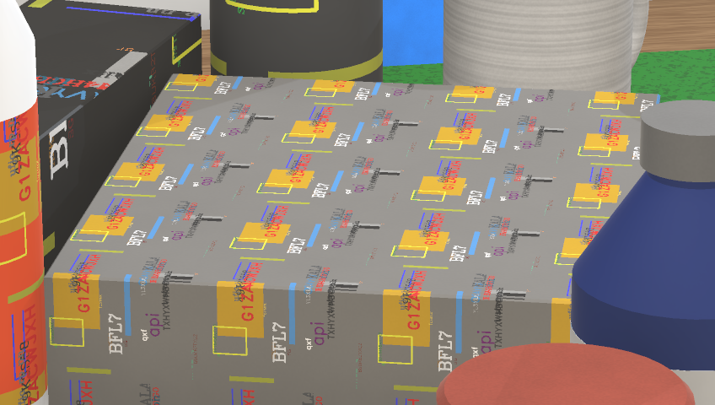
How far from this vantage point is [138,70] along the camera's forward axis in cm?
113.6

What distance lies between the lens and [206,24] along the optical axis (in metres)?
3.617

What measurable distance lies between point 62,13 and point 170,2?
95.04 inches

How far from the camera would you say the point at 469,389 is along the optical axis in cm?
77.9

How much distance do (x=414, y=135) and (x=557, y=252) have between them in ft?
0.404

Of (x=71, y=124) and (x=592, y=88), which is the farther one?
(x=592, y=88)

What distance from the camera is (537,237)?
100.3 centimetres

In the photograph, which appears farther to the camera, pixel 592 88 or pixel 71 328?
pixel 592 88

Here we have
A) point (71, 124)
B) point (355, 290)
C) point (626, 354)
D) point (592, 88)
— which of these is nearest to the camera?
point (626, 354)

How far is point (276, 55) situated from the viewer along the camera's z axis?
116.8 centimetres

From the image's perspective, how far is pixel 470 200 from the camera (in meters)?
1.036

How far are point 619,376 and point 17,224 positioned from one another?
242mm

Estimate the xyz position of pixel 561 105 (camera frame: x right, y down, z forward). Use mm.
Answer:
(74, -35, 1129)

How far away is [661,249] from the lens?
32.26 inches

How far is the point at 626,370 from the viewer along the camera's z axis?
79.0 centimetres

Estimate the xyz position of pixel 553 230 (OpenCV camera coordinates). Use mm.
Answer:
(64, 9, 1009)

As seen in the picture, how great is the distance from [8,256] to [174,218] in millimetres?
82

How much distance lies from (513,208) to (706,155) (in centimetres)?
21.7

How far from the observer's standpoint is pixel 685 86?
132.9cm

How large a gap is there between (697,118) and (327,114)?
311mm

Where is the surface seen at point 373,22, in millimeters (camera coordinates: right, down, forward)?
(6, -69, 1182)

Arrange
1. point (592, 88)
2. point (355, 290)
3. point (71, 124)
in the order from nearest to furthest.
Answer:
point (355, 290) < point (71, 124) < point (592, 88)

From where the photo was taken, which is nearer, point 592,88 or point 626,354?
point 626,354
